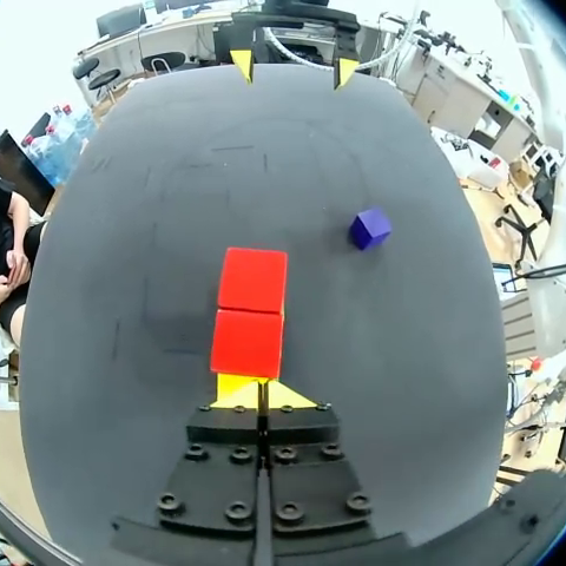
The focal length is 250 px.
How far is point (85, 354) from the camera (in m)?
0.219
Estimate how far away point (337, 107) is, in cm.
35.3
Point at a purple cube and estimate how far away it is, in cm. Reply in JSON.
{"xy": [370, 229], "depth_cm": 23.1}
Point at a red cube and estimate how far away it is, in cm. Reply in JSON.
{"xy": [247, 347], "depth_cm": 11.0}
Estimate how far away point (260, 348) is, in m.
0.110
